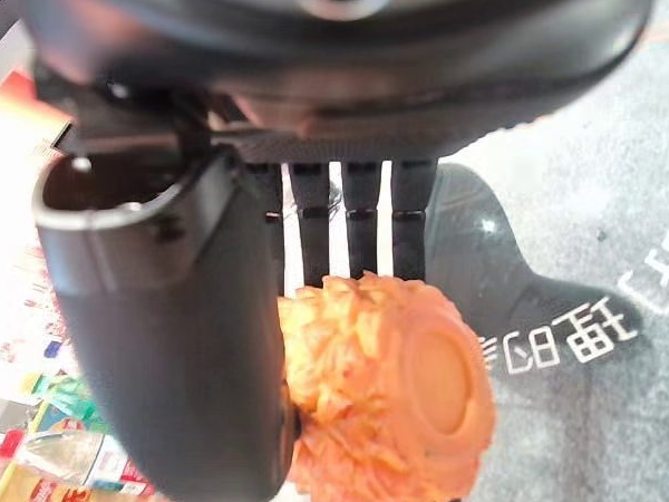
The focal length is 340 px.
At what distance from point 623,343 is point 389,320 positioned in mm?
127

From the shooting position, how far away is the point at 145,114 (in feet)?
0.158

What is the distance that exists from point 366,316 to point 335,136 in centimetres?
5.6

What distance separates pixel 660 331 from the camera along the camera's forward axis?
142 mm

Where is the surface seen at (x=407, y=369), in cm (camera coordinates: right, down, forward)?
(2.0, 3.2, 9.1)

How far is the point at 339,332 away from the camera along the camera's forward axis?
98mm

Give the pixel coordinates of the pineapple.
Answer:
(389, 407)

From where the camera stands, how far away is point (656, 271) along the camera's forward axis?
15.3 centimetres

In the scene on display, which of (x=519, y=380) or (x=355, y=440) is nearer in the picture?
(x=355, y=440)

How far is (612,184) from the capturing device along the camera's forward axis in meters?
0.189

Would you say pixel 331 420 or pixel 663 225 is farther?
pixel 663 225

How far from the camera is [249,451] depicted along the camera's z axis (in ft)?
0.211

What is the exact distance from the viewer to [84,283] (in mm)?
42

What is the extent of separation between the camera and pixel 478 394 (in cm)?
10.3

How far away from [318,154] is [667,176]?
0.638ft

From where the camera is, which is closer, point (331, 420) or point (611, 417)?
point (331, 420)

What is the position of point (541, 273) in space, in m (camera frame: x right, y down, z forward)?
(0.122, 0.013, 0.201)

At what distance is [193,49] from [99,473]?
0.485 metres
